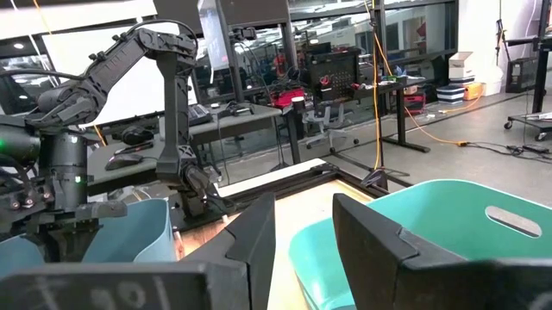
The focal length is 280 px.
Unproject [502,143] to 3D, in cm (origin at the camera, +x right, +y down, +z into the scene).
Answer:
(232.1, -11.8, 290.9)

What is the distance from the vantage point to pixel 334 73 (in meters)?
2.35

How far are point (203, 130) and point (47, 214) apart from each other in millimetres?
684

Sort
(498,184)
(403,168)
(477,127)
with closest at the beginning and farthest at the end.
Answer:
(498,184)
(403,168)
(477,127)

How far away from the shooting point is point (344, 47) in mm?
2407

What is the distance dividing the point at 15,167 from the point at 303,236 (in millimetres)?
379

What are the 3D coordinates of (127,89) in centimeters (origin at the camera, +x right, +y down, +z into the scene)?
(-153.8, -65.4, 276.7)

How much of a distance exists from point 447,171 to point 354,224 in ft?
9.44

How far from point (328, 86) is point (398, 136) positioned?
1519 millimetres

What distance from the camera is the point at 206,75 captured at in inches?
130.37

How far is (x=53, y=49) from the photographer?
2.50 m

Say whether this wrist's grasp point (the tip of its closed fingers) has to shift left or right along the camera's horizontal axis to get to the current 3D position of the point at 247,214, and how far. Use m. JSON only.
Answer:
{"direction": "left", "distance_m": 0.021}

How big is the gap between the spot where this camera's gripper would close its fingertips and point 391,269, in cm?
5.0

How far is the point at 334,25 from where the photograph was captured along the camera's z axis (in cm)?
368.9

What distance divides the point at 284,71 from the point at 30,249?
338.8 centimetres

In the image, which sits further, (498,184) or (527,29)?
(527,29)

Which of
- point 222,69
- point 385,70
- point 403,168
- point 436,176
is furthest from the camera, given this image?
point 385,70

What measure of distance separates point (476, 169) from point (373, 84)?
1204 mm

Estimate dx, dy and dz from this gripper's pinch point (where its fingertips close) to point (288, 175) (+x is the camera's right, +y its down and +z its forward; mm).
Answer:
(10, 41, 694)

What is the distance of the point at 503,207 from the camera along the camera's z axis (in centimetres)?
34.4

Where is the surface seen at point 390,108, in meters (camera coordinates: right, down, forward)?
(1.509, -0.646, 3.870)

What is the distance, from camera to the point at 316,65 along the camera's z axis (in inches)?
89.12

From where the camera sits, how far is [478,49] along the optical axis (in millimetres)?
4558

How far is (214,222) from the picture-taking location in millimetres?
639

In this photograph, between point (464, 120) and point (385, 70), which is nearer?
point (385, 70)

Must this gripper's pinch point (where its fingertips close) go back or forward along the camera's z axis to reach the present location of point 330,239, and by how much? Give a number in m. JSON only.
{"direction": "forward", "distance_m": 0.266}

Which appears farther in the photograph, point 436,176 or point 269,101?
point 269,101
